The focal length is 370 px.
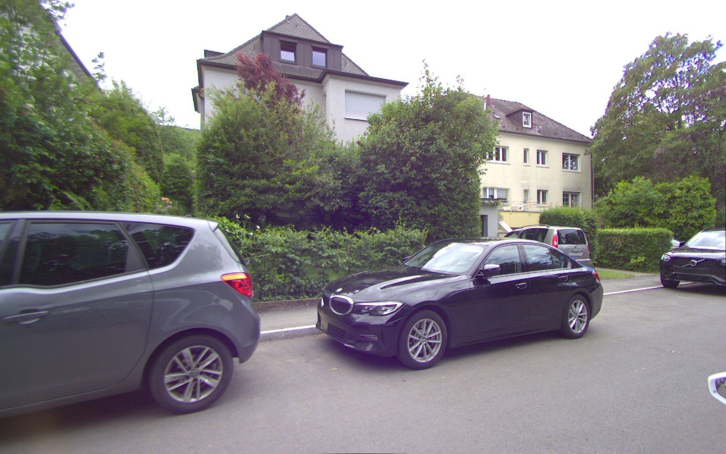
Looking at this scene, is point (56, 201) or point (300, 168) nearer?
point (56, 201)

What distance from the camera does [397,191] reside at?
39.0 ft

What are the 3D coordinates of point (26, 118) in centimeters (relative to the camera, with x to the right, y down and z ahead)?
(-474, -149, 521)

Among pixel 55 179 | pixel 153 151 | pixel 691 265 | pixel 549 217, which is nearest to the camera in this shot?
pixel 55 179

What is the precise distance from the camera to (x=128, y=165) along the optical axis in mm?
6579

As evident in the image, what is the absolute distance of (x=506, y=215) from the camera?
24419 mm

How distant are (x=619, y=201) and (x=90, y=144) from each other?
1028 inches

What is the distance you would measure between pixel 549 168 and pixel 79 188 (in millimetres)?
29988

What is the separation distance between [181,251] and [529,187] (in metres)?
28.7

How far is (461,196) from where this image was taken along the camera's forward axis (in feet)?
41.7

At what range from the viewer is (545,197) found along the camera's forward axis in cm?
2877

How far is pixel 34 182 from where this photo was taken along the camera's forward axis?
541 centimetres

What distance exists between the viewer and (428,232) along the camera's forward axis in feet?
40.7

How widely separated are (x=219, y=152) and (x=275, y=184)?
6.16 feet

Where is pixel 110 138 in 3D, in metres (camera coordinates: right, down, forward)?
(-4.24, -1.46, 6.19)

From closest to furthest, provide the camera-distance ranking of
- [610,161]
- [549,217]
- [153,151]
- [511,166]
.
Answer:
[153,151] → [549,217] → [511,166] → [610,161]

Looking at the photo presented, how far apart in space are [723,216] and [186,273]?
36.6 meters

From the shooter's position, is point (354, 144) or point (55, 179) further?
point (354, 144)

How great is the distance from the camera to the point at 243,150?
11.3m

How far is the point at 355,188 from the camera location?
12.7 m

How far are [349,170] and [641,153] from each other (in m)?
21.9

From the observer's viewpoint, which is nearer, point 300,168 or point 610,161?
point 300,168

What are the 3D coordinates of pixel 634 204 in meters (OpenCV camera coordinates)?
(15.65, -1.43, 21.71)
